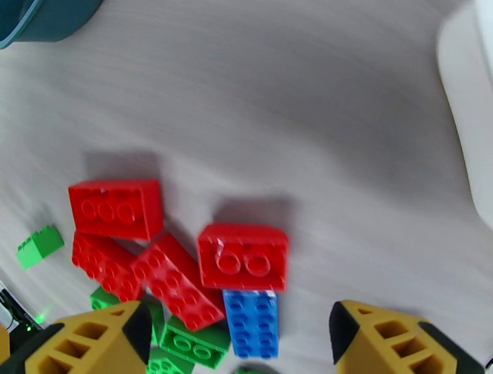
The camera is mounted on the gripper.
[request] Give the horizontal direction the small green brick @ (45, 242) has to move in to be centred in the image.
[reply] Right
[request] Which way, right or left, must a person slide the red lego @ (124, 209) in this image to put it in line with the gripper?
[reply] Right
[request] For the gripper to move toward the red lego @ (124, 209), is the correct image-space direction up or down?
[reply] Up
[request] To end up at the small green brick @ (45, 242), should the small red studded plastic brick @ (165, 266) be nudged left or right?
[reply] Left
[request] Moving the red lego @ (124, 209) toward the small red studded plastic brick @ (165, 266): up or down, as seen in the picture?
[reply] Down
[request] Moving forward 1.1 inches, would the gripper's fingertips stop short of the red lego @ (124, 209)?
[reply] Yes
